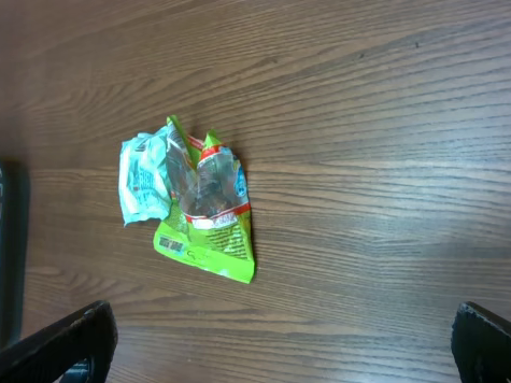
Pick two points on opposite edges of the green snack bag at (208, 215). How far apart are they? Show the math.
Real size ≈ 15.3 cm
Edges: (202, 268), (217, 139)
Apparent size = √((217 - 202)² + (268 - 139)²) = 130 px
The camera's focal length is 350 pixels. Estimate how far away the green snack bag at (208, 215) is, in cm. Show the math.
Depth = focal length × real size / apparent size = 350 × 15.3 / 130 = 41.2 cm
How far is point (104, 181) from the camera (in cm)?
51.8
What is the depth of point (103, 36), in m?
0.53
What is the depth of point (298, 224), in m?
0.38
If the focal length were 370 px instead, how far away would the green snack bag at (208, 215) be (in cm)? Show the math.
Depth = focal length × real size / apparent size = 370 × 15.3 / 130 = 43.5 cm
